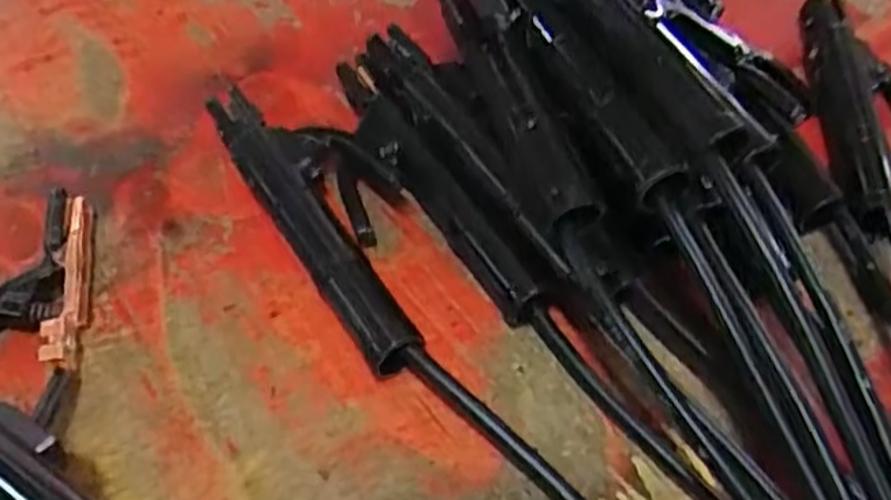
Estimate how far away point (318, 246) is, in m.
0.407
